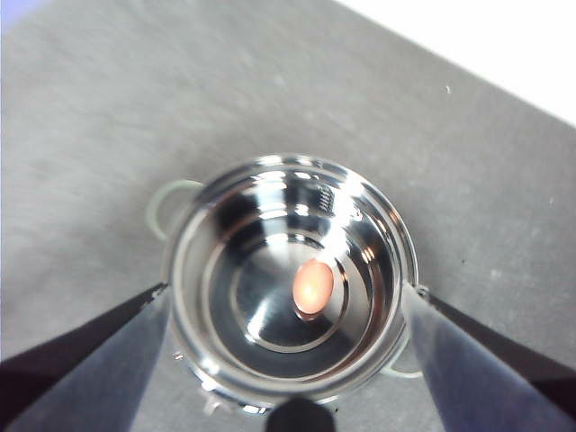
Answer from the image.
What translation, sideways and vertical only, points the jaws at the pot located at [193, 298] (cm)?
9.4 centimeters to the left; 13.9 centimeters down

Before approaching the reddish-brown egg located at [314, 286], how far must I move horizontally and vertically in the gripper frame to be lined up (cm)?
2.0 centimeters to the right; 14.1 centimeters down

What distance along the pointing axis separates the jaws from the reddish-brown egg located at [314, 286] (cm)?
23.5 centimeters

